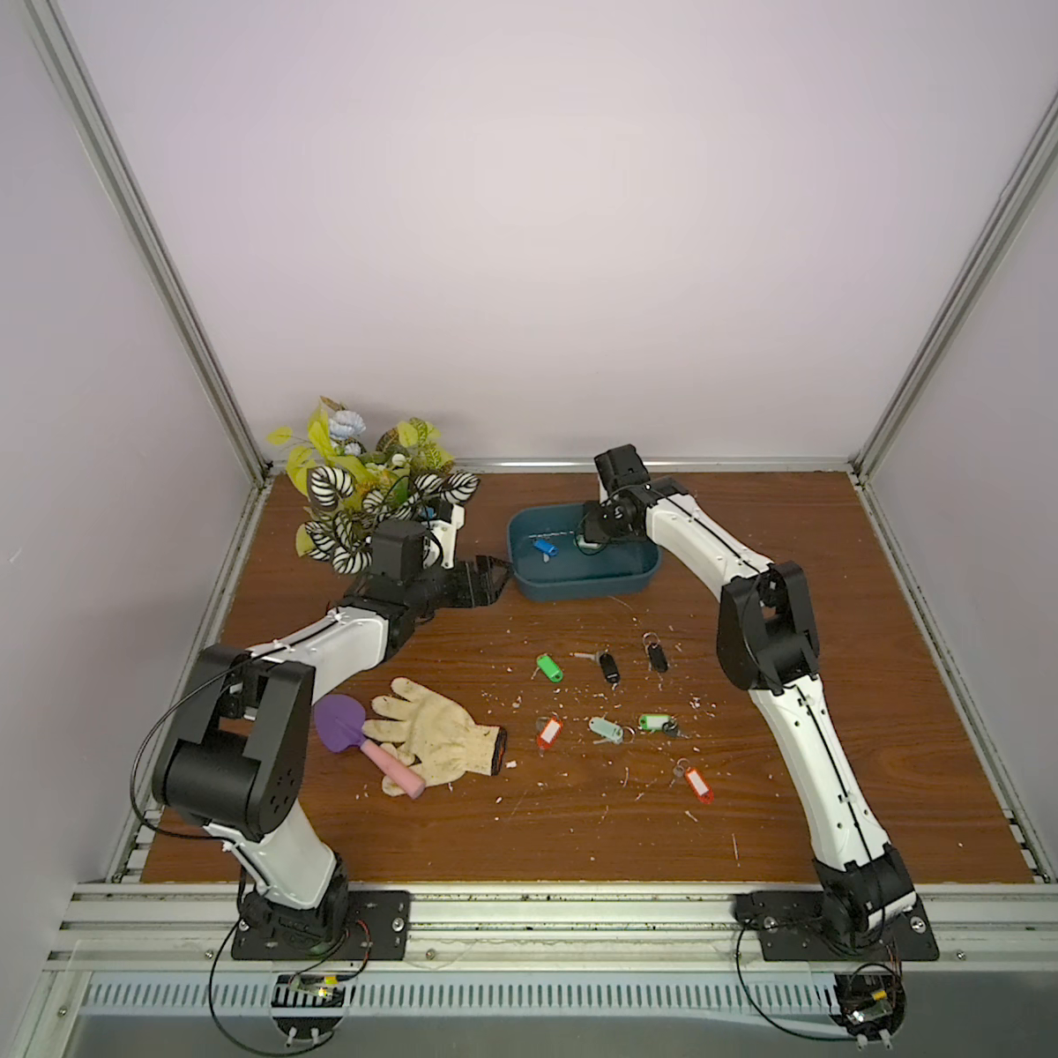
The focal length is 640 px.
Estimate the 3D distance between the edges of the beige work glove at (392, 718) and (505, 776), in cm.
18.1
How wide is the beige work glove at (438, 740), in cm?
10.8
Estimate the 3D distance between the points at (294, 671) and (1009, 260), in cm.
108.2
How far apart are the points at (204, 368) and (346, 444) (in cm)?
31.4
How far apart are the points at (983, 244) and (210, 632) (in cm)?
132.3
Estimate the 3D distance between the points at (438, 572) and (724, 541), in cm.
35.6
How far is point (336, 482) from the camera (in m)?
0.85
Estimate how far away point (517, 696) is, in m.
0.94
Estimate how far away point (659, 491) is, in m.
0.85
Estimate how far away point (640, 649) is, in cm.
98.8
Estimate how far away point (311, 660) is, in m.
0.54
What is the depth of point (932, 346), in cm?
103.3
